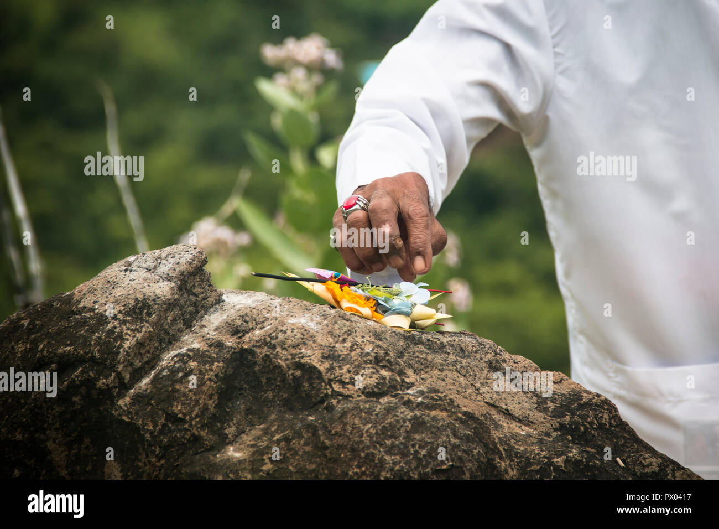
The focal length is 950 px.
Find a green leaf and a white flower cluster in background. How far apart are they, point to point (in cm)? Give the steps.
Green leaf: at (272, 236), depth ≈ 115.0 cm
White flower cluster in background: at (301, 62), depth ≈ 123.5 cm
Offset across the image ≈ 23.2 cm
Depth offset = 123.5 - 115.0 = 8.5 cm
Distance = sqrt(offset across the image^2 + depth offset^2) = sqrt(23.2^2 + 8.5^2) = 24.7 cm
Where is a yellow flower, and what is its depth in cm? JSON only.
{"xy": [352, 301], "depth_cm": 76.7}
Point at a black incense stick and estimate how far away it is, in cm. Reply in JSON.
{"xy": [322, 280], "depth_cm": 78.5}
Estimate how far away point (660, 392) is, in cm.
88.6
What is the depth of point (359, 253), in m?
0.756
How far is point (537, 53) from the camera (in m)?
0.897
